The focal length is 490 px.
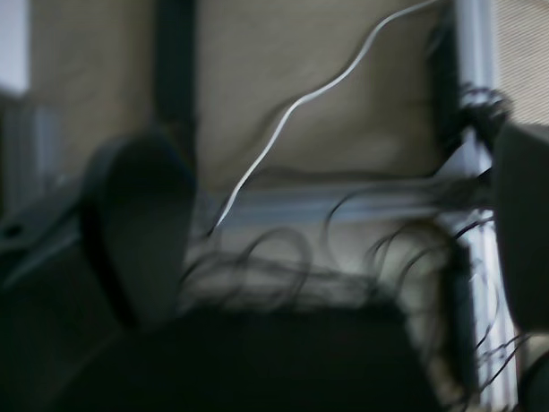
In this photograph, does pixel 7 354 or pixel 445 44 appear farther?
pixel 445 44

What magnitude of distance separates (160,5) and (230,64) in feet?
0.506

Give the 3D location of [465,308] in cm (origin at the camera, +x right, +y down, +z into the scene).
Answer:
(34.0, 18.4, 83.1)

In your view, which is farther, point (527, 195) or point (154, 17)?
point (154, 17)

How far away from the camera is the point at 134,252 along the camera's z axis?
88 mm

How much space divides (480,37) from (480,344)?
0.542 metres

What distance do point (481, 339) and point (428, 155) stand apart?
0.345 meters

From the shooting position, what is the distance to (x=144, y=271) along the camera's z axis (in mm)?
91

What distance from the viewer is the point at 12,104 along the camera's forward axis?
874 millimetres

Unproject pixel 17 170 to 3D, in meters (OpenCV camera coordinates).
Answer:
(-0.414, -0.060, 0.878)

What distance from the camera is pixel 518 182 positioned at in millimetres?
85

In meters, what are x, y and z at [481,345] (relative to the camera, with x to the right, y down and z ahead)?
(0.368, 0.249, 0.827)

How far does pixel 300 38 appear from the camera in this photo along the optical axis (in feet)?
2.907

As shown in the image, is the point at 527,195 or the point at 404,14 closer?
the point at 527,195

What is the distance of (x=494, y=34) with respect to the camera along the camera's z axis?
793 millimetres

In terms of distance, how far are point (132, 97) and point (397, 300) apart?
1.972ft

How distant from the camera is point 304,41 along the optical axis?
0.885 meters

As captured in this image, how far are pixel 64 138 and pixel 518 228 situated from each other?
0.946 metres

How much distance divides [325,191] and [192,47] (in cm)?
35.0

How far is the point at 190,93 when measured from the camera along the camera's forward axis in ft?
2.960

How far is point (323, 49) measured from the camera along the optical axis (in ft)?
2.885
